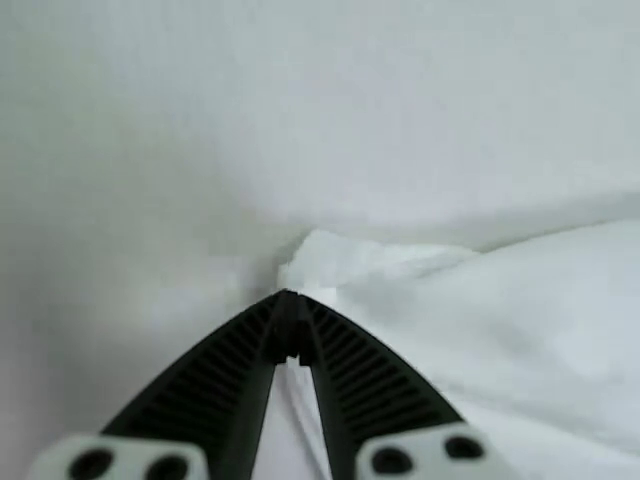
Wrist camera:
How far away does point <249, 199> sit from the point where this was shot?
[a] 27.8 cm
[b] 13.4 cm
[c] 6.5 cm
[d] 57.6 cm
b
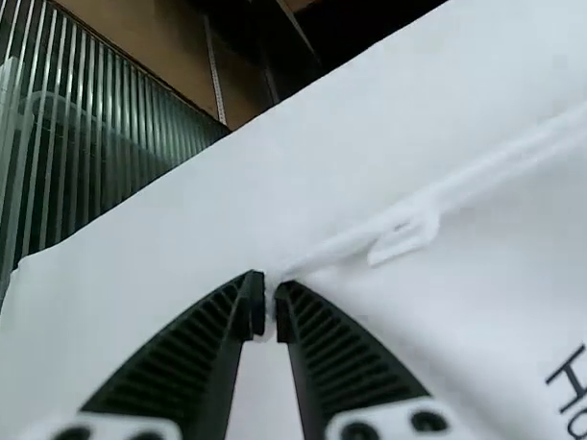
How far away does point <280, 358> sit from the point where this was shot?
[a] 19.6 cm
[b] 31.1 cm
b
